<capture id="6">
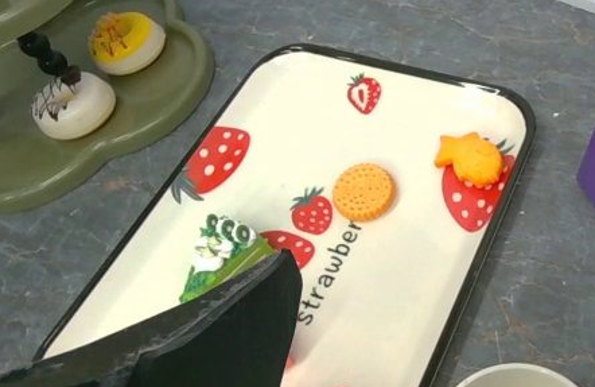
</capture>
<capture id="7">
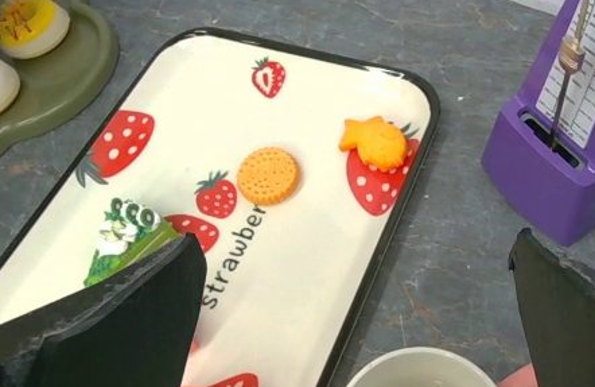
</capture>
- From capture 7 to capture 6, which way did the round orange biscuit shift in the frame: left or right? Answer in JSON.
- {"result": "right"}
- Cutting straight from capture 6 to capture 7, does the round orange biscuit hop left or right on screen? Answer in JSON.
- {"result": "left"}
